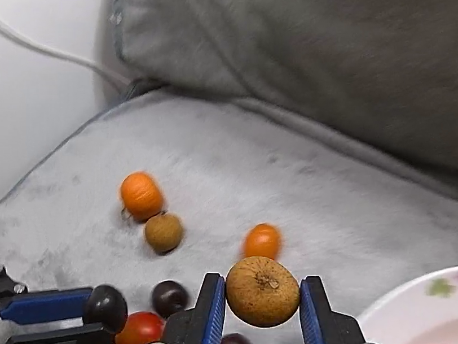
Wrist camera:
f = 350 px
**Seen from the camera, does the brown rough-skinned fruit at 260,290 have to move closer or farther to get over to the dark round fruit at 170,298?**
farther

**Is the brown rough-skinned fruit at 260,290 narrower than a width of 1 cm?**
no

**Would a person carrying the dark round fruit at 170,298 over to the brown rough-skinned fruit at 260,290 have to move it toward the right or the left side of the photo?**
right

